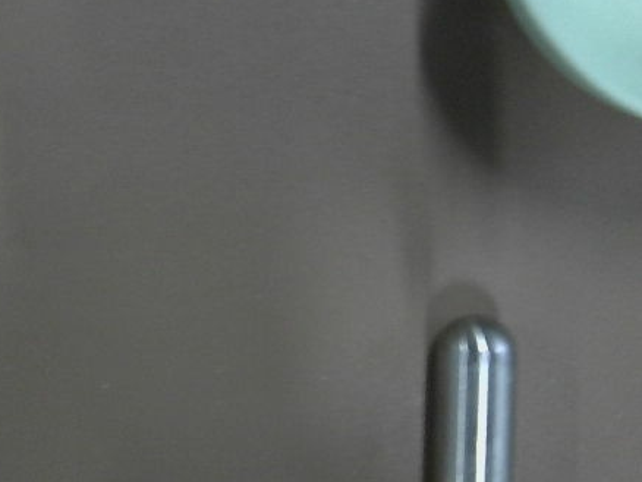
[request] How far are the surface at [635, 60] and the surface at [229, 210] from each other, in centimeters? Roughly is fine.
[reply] 13 centimeters
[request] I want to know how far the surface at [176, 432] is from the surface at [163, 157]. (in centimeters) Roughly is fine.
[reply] 10 centimeters
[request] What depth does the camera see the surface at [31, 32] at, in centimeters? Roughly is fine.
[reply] 22 centimeters
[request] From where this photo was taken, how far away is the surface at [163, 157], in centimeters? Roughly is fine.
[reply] 22 centimeters
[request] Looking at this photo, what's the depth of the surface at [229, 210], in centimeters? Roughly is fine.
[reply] 23 centimeters
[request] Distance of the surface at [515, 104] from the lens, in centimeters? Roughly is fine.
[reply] 22 centimeters
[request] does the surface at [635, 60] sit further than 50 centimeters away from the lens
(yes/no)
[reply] No
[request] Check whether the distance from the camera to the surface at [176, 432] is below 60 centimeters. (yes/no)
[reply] Yes
